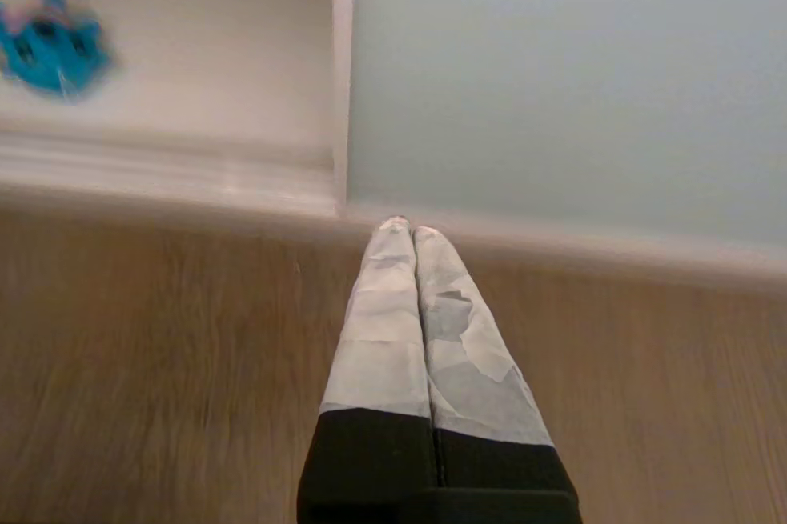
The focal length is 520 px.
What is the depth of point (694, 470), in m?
0.705
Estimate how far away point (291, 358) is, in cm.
72.2
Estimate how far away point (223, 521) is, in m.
0.633
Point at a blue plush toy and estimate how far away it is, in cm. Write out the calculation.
Pixel: (47, 41)
Edges: (5, 57), (99, 27)
Apparent size = sqrt((99 - 5)**2 + (57 - 27)**2) = 99 px
Real size ~ 14.6 cm
Depth = focal length * real size / apparent size = 520 * 14.6 / 99 = 76.7 cm
